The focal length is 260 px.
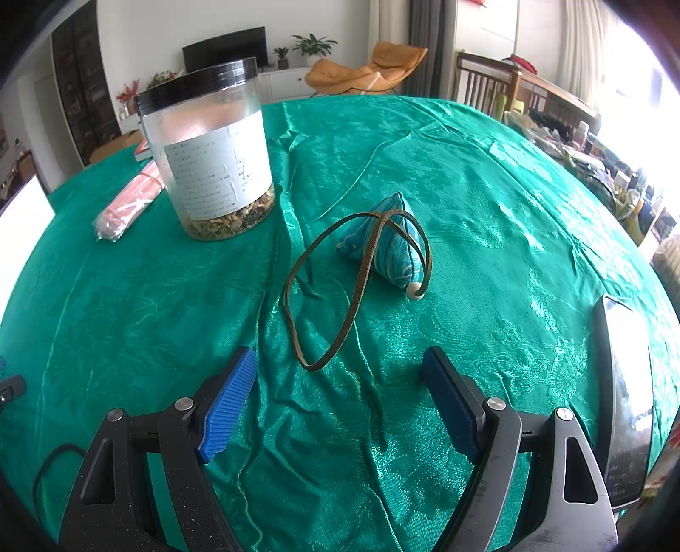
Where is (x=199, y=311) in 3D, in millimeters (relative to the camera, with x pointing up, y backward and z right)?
(-17, -135, -78)

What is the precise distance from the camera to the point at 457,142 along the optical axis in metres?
0.280

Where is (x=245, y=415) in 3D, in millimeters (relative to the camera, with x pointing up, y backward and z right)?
(-59, -100, -40)

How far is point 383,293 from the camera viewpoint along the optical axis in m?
0.140

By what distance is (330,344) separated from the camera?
0.122m

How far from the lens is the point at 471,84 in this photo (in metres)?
1.458

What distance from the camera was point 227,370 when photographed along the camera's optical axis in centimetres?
9.0

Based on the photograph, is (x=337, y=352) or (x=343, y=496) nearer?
(x=343, y=496)

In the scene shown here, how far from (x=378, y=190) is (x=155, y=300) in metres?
0.186

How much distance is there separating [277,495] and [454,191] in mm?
246

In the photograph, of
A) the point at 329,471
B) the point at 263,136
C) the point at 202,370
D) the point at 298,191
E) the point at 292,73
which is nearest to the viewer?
the point at 329,471

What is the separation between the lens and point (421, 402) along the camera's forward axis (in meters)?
0.103

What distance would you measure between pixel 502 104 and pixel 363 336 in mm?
2075

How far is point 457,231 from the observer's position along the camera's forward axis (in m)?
0.172

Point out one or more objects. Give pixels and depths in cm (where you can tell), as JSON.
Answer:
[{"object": "phone", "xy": [625, 382]}, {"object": "small teal pyramid-shaped fabric pouch", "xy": [389, 242], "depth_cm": 12.7}, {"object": "black lid", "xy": [198, 84], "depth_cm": 9.3}]

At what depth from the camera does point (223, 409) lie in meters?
0.075

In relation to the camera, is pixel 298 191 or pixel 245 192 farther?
pixel 298 191

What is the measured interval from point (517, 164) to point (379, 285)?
0.287 m
